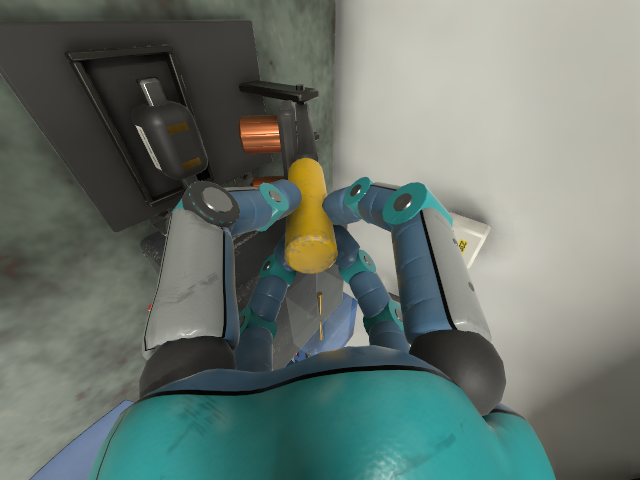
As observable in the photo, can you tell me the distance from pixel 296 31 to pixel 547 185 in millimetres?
362

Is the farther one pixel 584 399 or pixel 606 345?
pixel 584 399

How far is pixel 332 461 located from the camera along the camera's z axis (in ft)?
0.084

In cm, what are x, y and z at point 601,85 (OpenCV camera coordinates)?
(27.1, -14.9, 24.2)

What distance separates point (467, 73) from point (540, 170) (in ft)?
0.481

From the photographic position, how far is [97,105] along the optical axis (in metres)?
0.183

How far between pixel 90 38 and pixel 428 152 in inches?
14.97

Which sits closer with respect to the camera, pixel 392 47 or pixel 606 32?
pixel 606 32

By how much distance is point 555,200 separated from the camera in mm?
310

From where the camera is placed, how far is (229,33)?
241mm

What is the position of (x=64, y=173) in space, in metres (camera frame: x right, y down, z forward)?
(-0.203, -0.053, 0.200)

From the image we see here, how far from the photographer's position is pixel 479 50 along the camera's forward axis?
0.284 m

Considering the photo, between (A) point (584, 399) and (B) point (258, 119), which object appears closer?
(B) point (258, 119)

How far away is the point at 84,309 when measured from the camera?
251 millimetres

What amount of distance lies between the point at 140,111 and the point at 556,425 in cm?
81.4

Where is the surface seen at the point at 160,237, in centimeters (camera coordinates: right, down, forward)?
(-16.1, -0.3, 25.4)

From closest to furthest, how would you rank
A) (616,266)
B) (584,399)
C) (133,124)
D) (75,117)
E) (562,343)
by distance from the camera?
1. (75,117)
2. (133,124)
3. (616,266)
4. (562,343)
5. (584,399)

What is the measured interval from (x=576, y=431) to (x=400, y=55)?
72.1cm

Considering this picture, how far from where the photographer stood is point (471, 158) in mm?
345

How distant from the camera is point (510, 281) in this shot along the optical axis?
1.312 feet

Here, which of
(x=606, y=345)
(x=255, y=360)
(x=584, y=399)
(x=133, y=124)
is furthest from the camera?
(x=584, y=399)

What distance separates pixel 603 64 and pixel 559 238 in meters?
0.193

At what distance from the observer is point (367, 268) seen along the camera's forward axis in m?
0.118
